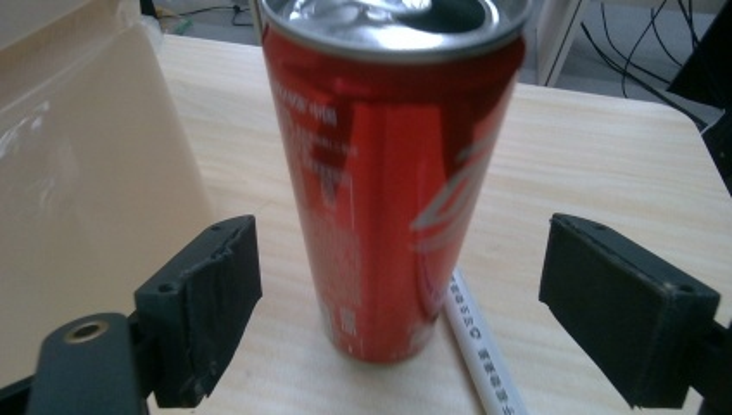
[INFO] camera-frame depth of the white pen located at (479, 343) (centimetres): 16.6
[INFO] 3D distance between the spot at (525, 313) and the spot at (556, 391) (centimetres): 3.7
